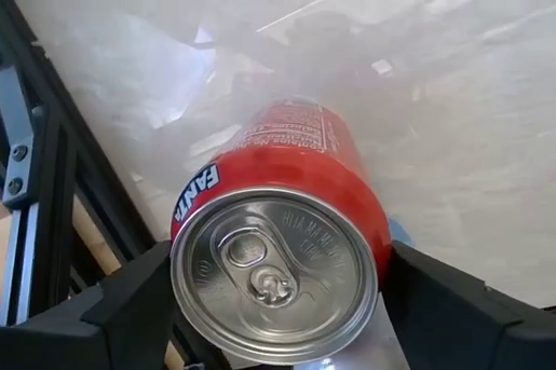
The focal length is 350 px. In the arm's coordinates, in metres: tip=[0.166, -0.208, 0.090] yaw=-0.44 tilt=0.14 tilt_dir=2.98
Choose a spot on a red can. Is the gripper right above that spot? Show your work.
Red can: pixel (276, 274)
Where the gripper would land: (285, 257)
Offset right in the picture ≈ -0.002 m
Offset up in the picture ≈ 0.008 m (measured in the arm's xy plane; from this camera angle, the point appears below the landing spot)
Picture right, in the arm's axes = (cos(yaw), sin(yaw)) = (cos(-0.44), sin(-0.44)) = (0.905, -0.426)
Picture up, in the arm's axes = (-sin(yaw), cos(yaw)) = (0.426, 0.905)
Move = offset right × picture right + offset up × picture up = -0.002 × (0.905, -0.426) + 0.008 × (0.426, 0.905) = (0.002, 0.008) m
New position = tip + move = (0.166, -0.208) + (0.002, 0.008) = (0.168, -0.200) m
Distance to move = √(0.002² + 0.008²) = 0.008 m
Lined up (within 0.02 m)? 0.008 < 0.02, so yes
